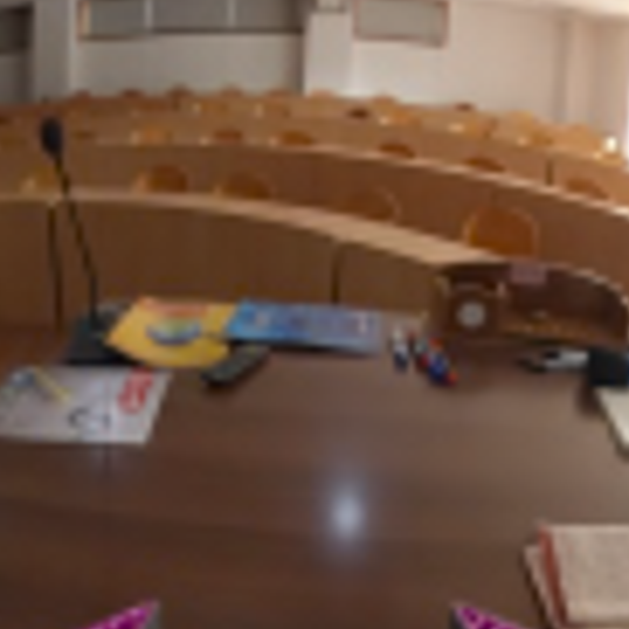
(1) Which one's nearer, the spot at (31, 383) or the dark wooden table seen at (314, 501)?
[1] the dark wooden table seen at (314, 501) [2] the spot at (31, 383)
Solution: 1
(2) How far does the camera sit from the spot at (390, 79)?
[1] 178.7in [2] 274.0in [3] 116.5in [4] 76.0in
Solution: 2
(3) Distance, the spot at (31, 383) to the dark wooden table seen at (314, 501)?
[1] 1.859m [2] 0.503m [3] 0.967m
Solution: 2
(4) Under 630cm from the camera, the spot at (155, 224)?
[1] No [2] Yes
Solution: 2
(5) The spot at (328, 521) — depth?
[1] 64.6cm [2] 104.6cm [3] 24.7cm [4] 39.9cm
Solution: 1
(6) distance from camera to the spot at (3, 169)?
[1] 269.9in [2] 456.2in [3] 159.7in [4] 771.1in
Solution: 3
